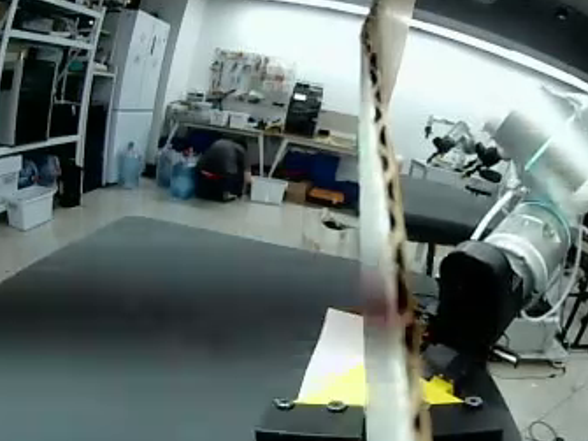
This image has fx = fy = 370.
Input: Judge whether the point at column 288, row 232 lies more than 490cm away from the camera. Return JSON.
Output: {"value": false}
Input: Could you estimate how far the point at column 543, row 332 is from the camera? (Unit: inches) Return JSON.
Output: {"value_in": 61.2}
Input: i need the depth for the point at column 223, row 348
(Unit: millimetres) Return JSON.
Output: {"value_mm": 398}
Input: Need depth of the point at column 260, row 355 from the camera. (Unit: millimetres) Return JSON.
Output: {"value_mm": 395}
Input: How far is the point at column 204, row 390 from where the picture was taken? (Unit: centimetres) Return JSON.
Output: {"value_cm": 32.6}
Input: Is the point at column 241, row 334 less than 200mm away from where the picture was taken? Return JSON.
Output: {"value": false}
